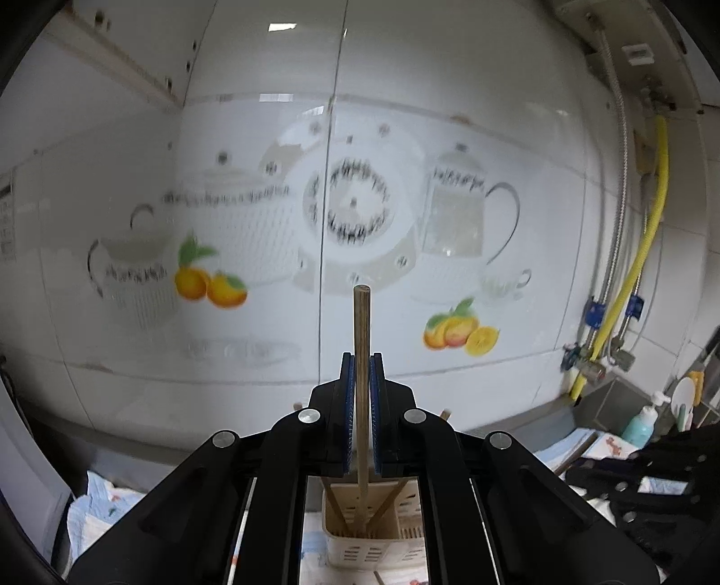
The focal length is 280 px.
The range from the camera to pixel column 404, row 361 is 26.8 centimetres.
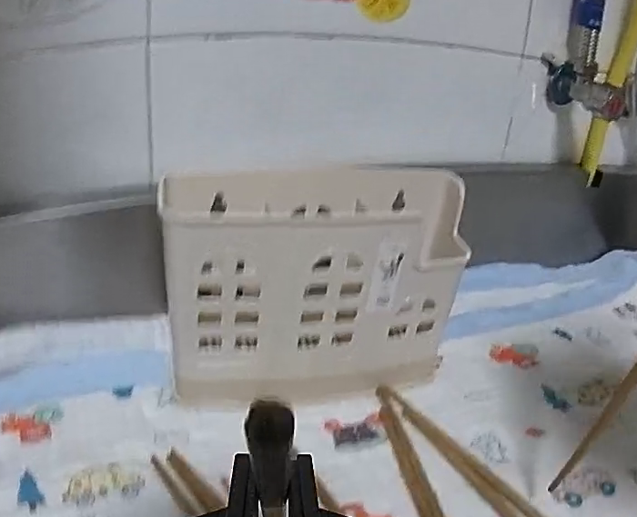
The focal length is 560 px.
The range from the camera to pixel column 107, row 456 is 31.4 centimetres.
